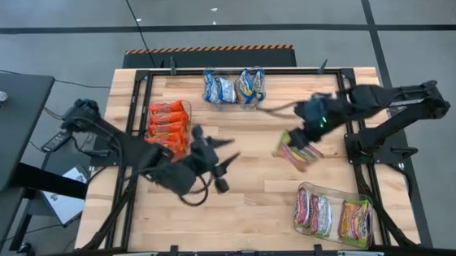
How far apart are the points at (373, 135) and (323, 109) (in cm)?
41.0
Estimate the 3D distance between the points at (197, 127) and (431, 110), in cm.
59.8
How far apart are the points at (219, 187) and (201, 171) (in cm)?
6.2
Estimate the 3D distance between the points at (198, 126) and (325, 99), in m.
0.308
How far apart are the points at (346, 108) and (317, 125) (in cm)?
9.8
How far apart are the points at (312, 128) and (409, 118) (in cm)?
31.3
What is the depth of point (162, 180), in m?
0.516
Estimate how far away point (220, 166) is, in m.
0.634
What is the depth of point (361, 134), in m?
0.922
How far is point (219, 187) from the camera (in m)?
0.619
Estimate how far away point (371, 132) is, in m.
0.894
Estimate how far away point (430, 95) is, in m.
0.624
